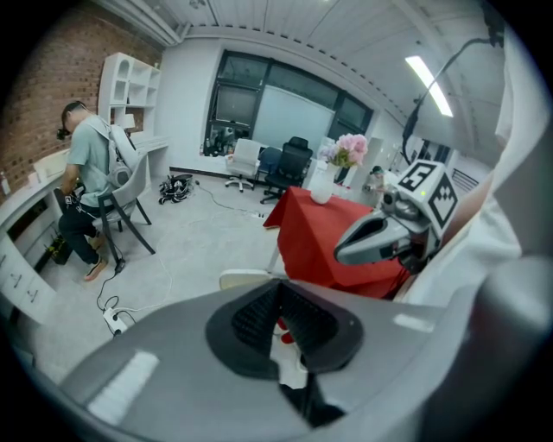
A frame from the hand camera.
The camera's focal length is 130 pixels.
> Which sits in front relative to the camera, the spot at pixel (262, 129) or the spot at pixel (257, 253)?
That would be the spot at pixel (257, 253).
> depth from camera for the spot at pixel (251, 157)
Somewhere near 2.29 meters.
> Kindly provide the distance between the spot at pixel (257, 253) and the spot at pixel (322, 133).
Close to 2.98 meters.
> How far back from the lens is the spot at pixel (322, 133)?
2.68 meters, roughly.
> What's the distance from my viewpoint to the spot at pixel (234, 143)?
The depth is 2.53 meters.
